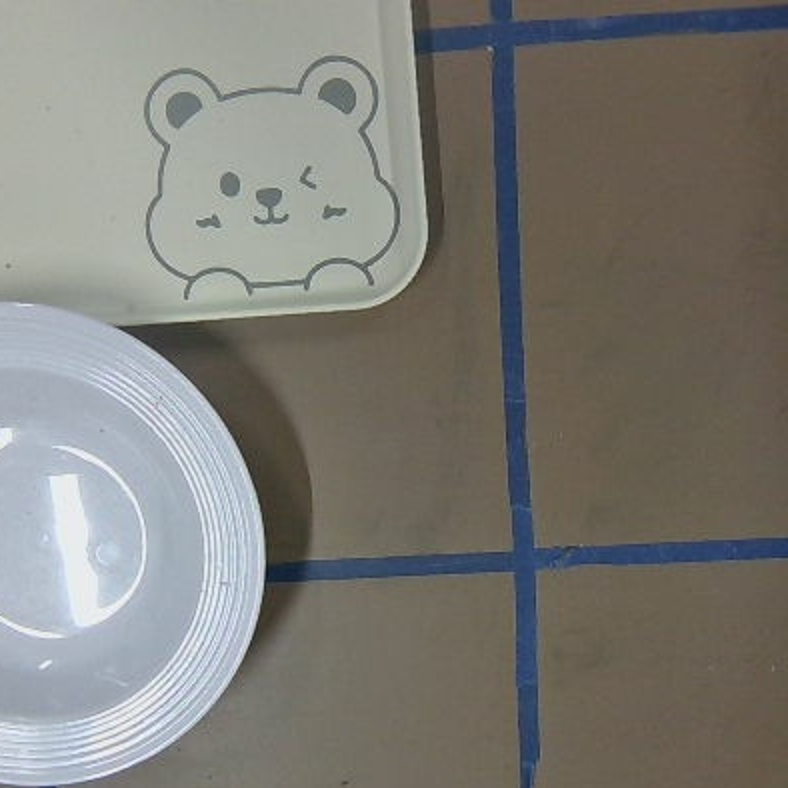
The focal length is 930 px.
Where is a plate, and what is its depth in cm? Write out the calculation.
Pixel: (29, 539)
Endpoints: (29, 783), (30, 307)
Size in pixels = √((30 - 29)² + (783 - 307)²) = 476 px
True size ≈ 22.1 cm
Depth = focal length · true size / size in pixels = 930 · 22.1 / 476 = 43.2 cm
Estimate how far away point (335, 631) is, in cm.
45.4
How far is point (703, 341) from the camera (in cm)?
42.6
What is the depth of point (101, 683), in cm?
44.4
